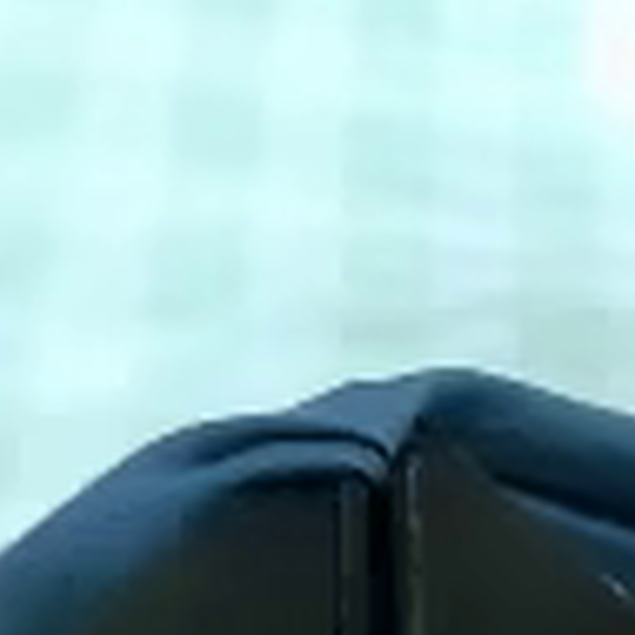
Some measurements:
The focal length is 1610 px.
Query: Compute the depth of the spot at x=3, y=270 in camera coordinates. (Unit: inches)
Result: About 24.6 inches
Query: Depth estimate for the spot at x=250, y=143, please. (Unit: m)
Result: About 0.669 meters
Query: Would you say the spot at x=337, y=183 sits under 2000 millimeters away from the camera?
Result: Yes
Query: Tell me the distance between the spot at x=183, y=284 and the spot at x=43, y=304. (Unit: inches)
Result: About 2.2 inches
